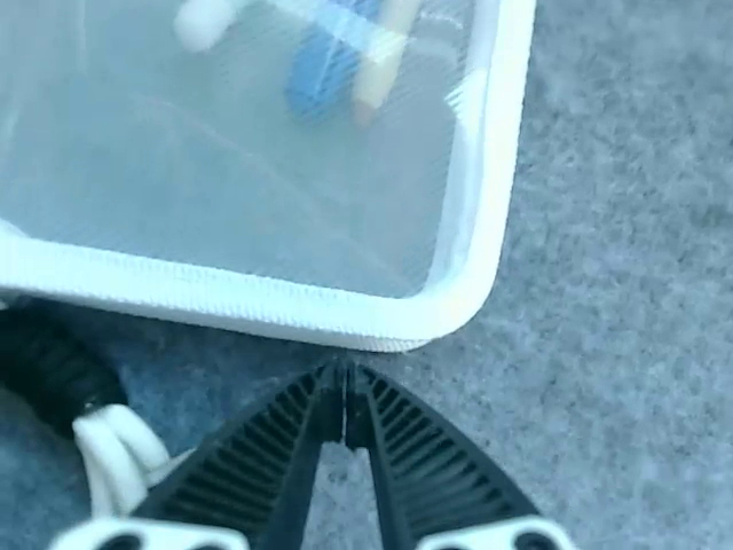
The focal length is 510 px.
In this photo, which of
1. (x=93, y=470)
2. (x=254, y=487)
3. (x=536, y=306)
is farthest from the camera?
(x=536, y=306)

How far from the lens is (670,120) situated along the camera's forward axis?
0.500ft

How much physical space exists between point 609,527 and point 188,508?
112 mm

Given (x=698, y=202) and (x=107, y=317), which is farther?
(x=698, y=202)

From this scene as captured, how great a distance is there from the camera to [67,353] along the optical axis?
12.0 cm

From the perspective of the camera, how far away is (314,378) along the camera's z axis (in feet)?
0.38

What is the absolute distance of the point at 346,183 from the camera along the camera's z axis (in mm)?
137

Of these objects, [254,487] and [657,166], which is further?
[657,166]

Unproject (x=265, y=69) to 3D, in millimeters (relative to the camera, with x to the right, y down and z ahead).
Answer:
(-31, -55, 138)

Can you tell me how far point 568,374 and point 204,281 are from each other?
0.10 metres

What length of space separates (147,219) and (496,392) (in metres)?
0.10

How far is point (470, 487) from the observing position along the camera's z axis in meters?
0.08

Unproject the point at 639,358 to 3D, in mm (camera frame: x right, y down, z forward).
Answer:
(72, 23, 143)

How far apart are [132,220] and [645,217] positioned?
5.45 inches

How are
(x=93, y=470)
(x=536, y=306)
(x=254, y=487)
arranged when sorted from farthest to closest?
(x=536, y=306) > (x=93, y=470) > (x=254, y=487)

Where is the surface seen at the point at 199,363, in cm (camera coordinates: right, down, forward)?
(-4.5, 2.2, 12.8)

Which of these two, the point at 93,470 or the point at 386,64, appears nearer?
the point at 93,470

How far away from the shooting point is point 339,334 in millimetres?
118

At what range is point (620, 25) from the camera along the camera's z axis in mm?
154

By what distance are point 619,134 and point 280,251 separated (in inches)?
4.02

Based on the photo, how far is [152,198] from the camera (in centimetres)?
13.0

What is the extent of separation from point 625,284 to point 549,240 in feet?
0.08

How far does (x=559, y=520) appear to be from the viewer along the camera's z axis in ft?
0.45
